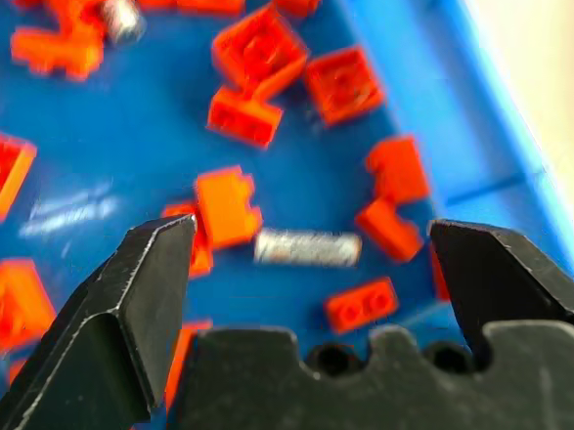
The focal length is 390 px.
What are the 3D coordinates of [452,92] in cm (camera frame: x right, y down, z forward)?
(6.6, -4.9, 15.4)

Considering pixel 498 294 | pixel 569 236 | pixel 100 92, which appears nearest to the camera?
pixel 498 294

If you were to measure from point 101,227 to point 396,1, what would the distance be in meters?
0.16

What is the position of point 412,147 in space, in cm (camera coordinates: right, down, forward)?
(5.6, -3.1, 17.4)

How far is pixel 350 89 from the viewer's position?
17.9 cm

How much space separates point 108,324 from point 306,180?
0.12 metres

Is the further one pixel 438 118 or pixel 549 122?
pixel 549 122

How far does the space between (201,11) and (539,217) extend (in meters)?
0.17

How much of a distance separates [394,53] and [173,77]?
0.10 meters

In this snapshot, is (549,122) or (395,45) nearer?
(395,45)

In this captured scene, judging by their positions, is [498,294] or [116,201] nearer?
[498,294]

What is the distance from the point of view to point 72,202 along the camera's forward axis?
16.0cm

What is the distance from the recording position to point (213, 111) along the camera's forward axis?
169mm

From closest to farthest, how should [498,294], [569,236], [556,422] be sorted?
[556,422] < [498,294] < [569,236]

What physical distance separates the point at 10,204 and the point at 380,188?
156 mm

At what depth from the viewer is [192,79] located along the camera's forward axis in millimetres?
177

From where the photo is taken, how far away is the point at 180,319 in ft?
0.30

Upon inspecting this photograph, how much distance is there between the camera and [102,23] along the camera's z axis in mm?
169

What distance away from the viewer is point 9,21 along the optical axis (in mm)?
168

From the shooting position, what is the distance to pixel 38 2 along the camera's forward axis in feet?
0.56

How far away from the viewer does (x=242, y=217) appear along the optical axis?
0.16 meters

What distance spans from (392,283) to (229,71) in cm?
11.9

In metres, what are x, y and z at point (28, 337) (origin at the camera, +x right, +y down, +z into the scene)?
(-0.095, 0.045, 0.139)
